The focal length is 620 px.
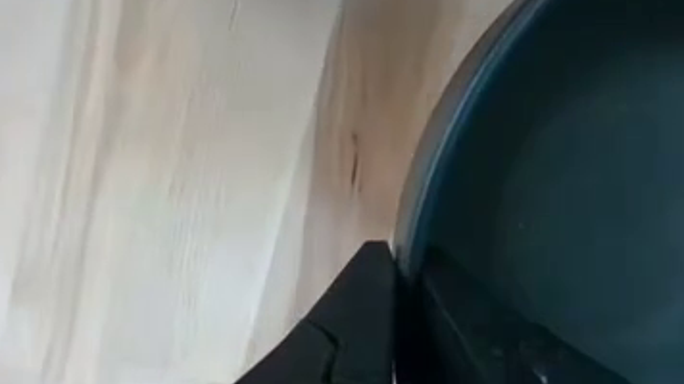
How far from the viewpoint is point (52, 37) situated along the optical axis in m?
0.207

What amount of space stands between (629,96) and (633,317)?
53 mm

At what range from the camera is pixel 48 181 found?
219 mm

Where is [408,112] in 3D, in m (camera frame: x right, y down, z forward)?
(0.025, -0.030, 0.231)

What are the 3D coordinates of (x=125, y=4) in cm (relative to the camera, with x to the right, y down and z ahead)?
(-7.3, -6.3, 20.8)

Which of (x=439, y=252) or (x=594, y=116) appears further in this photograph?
(x=594, y=116)

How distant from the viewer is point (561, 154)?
138 millimetres

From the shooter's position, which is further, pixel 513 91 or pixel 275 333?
pixel 275 333

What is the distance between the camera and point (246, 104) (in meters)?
0.222

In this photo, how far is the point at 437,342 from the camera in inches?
3.22

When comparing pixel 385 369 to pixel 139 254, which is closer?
pixel 385 369

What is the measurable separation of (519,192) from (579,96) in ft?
0.080

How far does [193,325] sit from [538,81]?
0.165 metres

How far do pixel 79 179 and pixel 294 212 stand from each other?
0.077m

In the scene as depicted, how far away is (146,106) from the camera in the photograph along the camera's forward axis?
0.217 m

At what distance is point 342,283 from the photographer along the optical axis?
0.088 meters

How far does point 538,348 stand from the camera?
69 millimetres

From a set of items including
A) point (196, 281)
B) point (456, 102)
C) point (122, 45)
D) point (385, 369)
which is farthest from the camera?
point (196, 281)

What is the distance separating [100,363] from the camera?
0.237 metres

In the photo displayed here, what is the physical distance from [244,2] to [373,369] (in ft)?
0.574

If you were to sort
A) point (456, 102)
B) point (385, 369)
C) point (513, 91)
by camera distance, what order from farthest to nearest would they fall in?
point (513, 91) → point (456, 102) → point (385, 369)

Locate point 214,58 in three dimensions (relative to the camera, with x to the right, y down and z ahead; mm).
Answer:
(-45, -47, 217)
